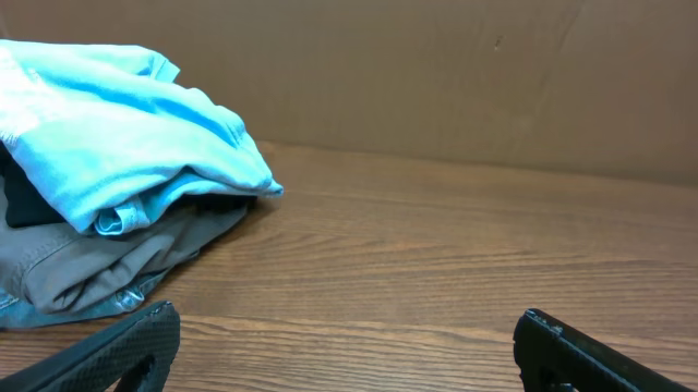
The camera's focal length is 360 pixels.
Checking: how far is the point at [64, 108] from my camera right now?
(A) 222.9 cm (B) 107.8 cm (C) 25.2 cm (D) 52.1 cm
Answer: C
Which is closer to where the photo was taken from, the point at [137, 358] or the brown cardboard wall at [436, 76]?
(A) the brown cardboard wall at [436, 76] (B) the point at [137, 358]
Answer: B
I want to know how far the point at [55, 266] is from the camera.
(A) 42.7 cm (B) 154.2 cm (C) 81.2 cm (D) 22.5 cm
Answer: D
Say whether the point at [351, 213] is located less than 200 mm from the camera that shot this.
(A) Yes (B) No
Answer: B
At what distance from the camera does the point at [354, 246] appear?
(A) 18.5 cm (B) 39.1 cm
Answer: B
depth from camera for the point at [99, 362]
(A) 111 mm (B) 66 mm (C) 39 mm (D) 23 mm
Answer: B
